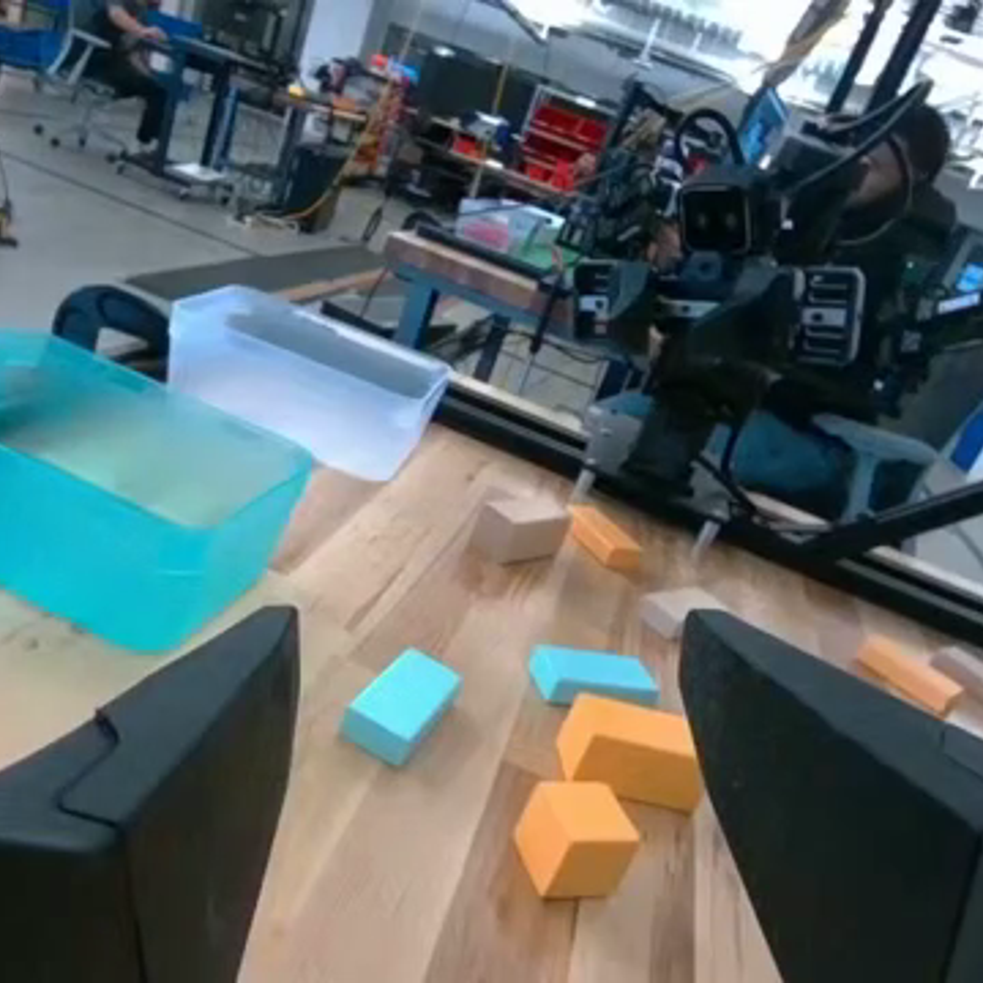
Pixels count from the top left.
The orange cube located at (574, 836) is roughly 46 mm across.
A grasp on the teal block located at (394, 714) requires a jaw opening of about 33 mm.
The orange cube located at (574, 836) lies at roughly 307 mm from the camera.
